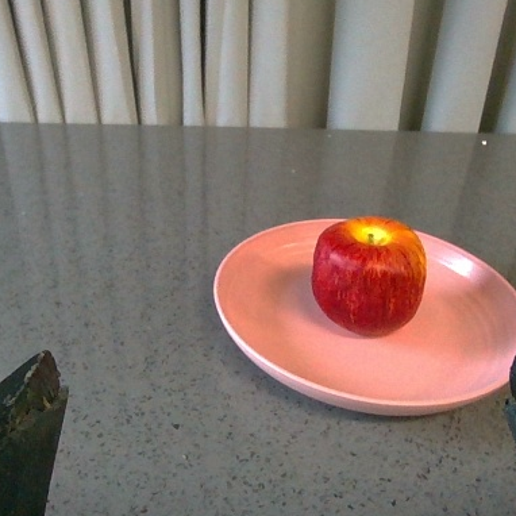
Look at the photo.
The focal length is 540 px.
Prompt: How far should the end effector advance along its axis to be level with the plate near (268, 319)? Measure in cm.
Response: 20.3 centimeters

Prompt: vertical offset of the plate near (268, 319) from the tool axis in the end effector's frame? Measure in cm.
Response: down by 14.8 centimeters

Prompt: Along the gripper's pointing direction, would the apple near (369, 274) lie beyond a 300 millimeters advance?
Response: no

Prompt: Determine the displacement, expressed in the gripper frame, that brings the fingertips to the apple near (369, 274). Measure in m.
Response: right by 0.071 meters / down by 0.096 meters / forward by 0.176 meters

